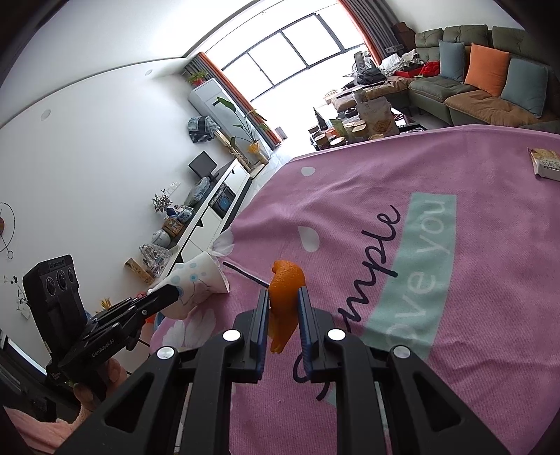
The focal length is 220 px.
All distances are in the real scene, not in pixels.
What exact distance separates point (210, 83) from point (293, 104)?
2.11 meters

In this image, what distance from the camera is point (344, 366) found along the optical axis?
0.06m

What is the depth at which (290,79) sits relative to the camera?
3.82m

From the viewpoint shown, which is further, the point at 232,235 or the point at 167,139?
the point at 167,139

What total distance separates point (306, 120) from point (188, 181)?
2716mm

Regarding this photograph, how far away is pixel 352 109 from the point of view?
1328 millimetres

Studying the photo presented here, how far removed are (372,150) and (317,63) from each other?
4965 millimetres

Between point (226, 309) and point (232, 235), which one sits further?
point (232, 235)

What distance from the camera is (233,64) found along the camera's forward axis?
11.611 feet

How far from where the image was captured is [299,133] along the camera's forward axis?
3.50 m

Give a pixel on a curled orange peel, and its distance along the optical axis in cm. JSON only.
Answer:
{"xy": [285, 283], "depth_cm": 12.7}

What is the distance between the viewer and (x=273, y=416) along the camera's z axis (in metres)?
0.12

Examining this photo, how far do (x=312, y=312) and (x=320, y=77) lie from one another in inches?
202.24

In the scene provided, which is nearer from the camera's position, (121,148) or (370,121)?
(370,121)

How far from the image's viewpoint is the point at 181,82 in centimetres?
270.7

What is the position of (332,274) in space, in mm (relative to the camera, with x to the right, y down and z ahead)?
(44, 29, 184)

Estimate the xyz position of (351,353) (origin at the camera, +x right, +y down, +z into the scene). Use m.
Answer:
(0.024, 0.039, 0.066)

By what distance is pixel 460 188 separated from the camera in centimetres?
14.8
